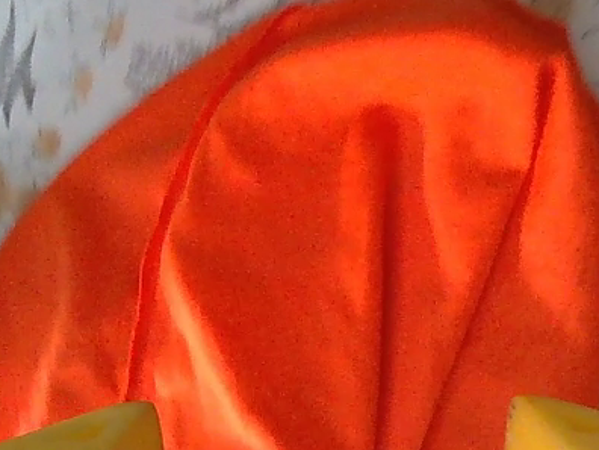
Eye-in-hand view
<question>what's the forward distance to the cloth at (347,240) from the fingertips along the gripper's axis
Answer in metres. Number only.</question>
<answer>0.153</answer>
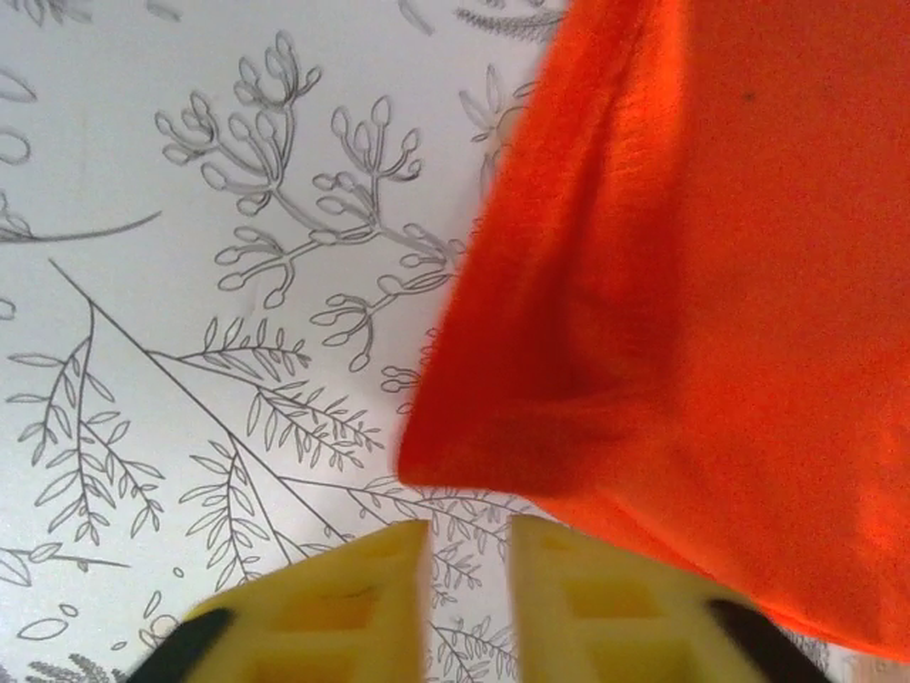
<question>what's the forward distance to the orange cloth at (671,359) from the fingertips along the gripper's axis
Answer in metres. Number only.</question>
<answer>0.069</answer>
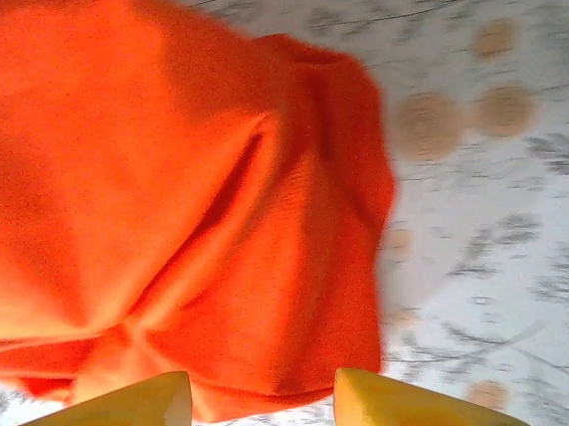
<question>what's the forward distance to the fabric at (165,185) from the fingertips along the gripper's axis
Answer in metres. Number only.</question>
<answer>0.078</answer>
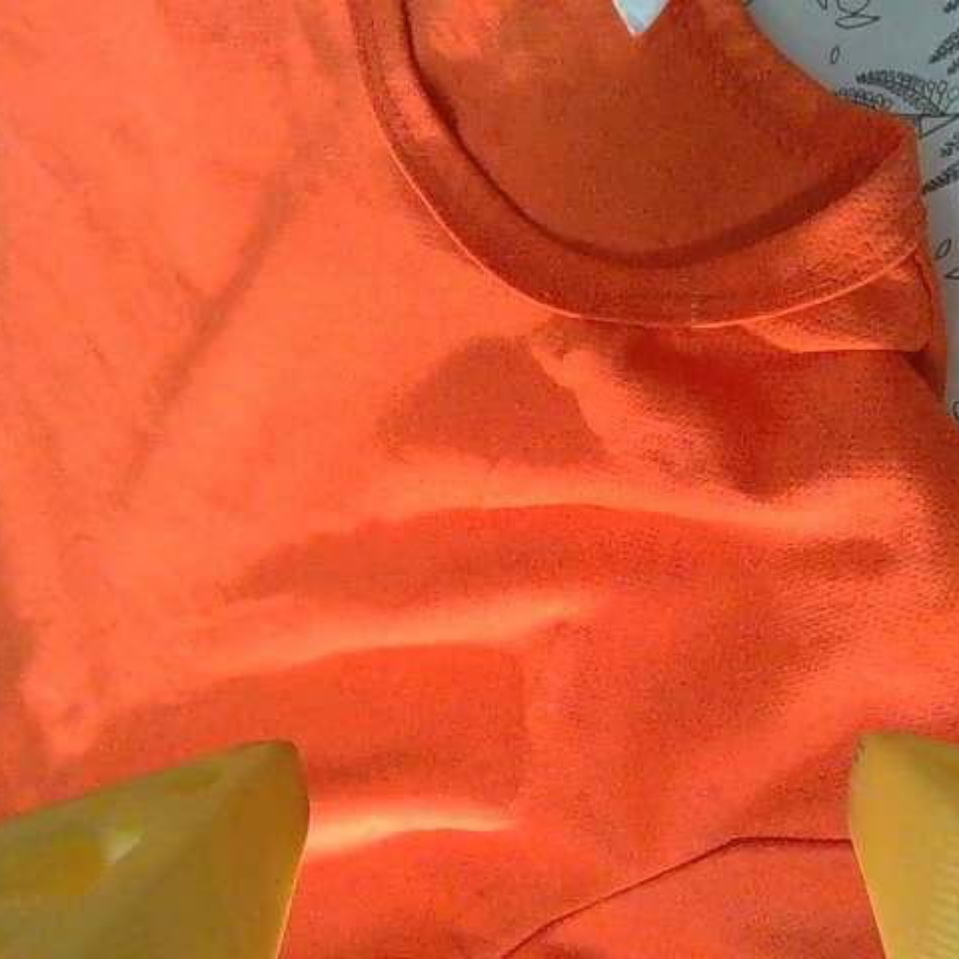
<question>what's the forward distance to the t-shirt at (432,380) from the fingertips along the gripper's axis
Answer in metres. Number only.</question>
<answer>0.125</answer>
